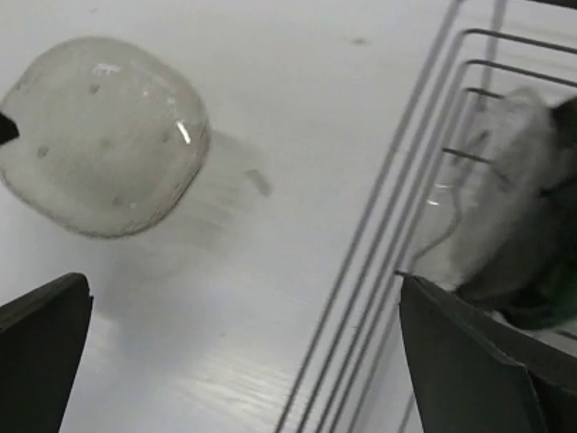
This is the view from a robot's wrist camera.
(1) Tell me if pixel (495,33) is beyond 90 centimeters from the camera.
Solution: No.
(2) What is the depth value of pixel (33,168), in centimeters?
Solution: About 39.0 centimeters from the camera.
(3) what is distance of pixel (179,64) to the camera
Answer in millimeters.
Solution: Pixel (179,64) sits about 539 millimeters away.
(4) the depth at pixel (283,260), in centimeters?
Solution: It's roughly 44.3 centimeters from the lens.
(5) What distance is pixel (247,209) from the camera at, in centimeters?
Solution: Roughly 46.5 centimeters.
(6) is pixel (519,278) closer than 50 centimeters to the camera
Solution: Yes.
